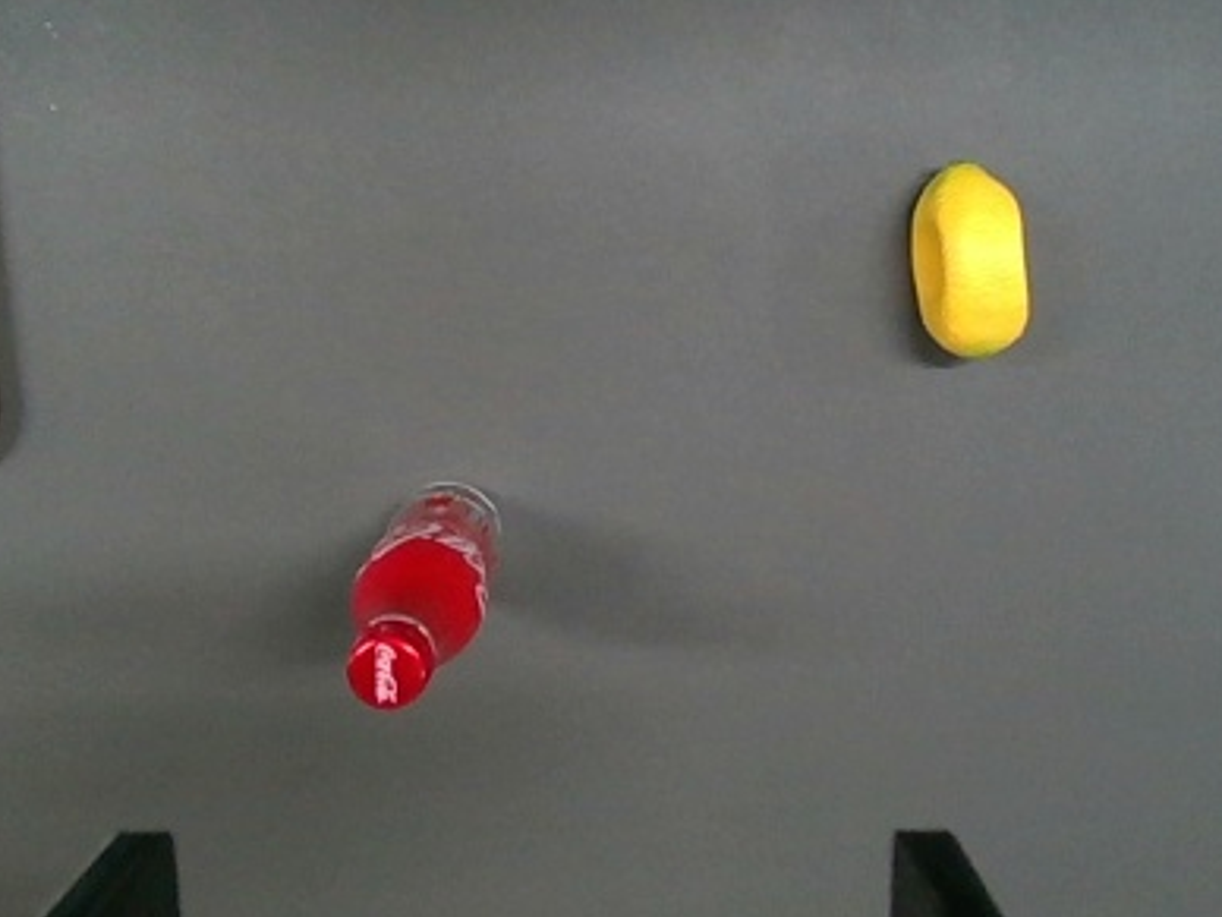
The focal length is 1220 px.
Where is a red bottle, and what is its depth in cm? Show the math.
Location: (417, 594)
Edge pixels: (369, 561), (474, 631)
Span in pixels = √((474 - 369)² + (631 - 561)²) = 126 px
True span ≈ 5.1 cm
Distance = focal length · true span / span in pixels = 1220 · 5.1 / 126 = 49.4 cm
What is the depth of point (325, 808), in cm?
61.4
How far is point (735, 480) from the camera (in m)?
0.59
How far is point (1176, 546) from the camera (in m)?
0.60
